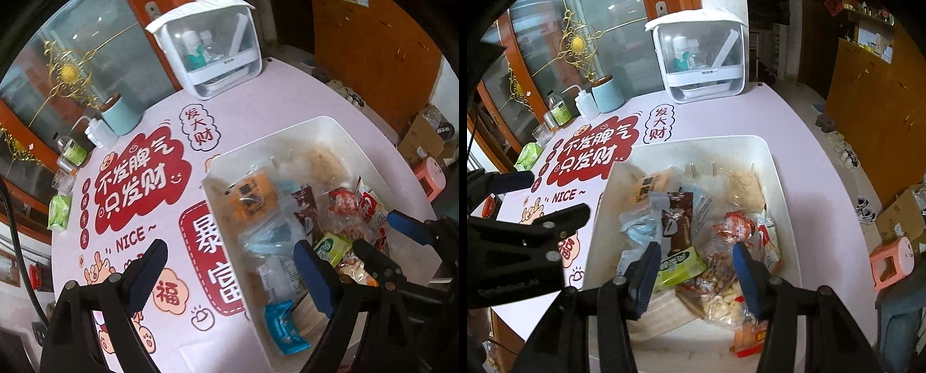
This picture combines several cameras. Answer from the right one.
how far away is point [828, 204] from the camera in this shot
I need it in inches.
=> 10.8
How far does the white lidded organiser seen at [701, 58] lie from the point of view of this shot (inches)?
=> 17.0
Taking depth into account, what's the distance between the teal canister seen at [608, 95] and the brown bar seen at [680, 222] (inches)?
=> 23.7
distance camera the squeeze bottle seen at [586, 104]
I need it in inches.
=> 21.8
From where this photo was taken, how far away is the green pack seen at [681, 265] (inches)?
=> 6.9
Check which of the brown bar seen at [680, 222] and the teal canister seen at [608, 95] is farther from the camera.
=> teal canister
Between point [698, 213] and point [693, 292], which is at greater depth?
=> point [698, 213]
